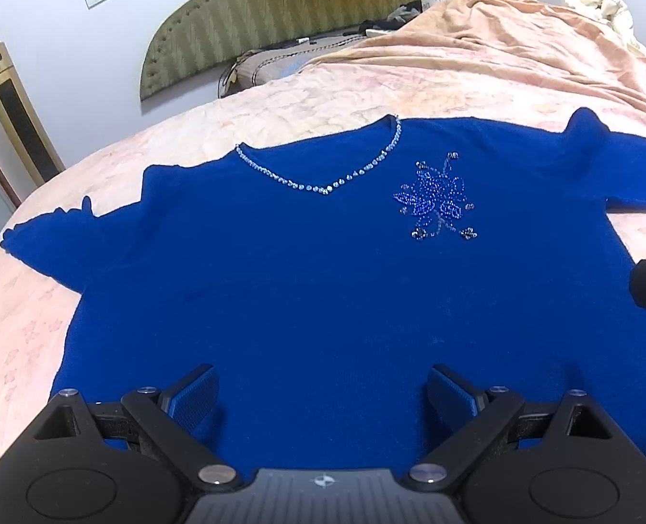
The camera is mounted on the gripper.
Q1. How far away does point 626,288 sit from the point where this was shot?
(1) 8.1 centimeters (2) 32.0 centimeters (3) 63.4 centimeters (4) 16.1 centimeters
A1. (4)

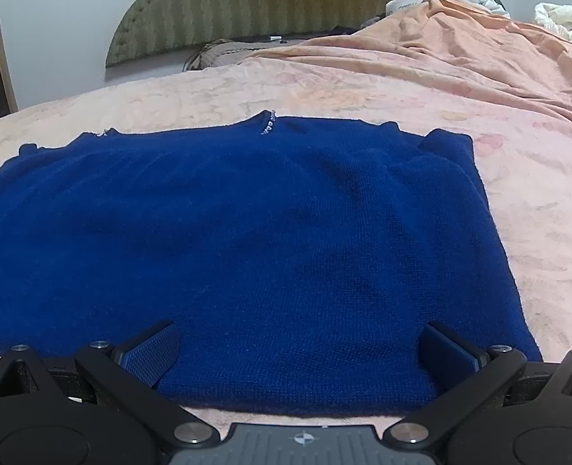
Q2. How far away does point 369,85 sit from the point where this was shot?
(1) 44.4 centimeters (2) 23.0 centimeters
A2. (1)

